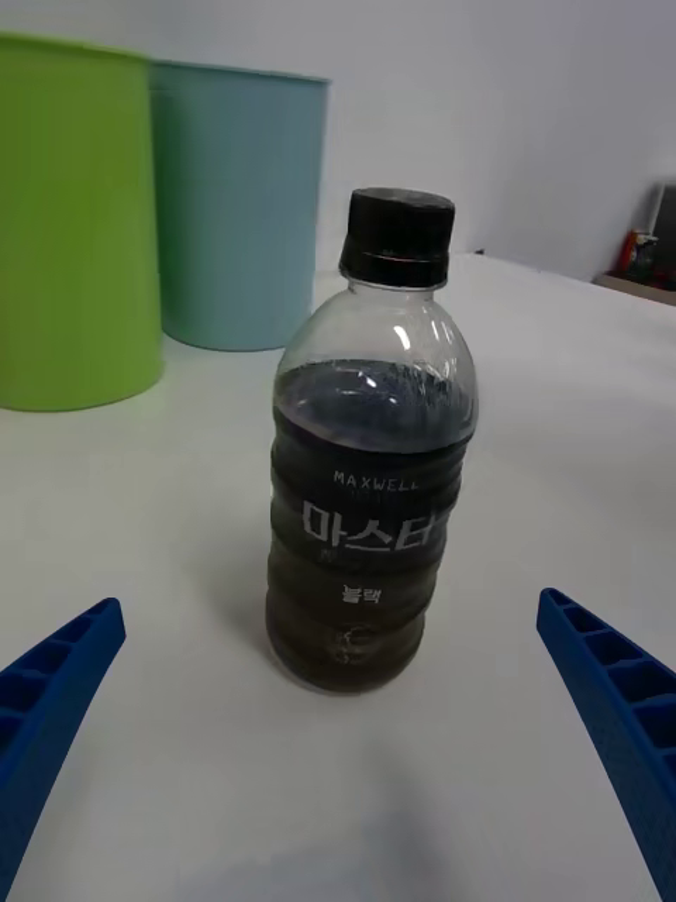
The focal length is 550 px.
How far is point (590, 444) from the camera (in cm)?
41.6
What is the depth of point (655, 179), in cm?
134.5
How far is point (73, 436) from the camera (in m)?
0.374
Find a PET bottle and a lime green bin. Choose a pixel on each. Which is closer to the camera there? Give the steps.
PET bottle: at (369, 465), depth ≈ 16.4 cm
Lime green bin: at (72, 227), depth ≈ 34.3 cm
Comparison: 16.4 < 34.3
Answer: PET bottle
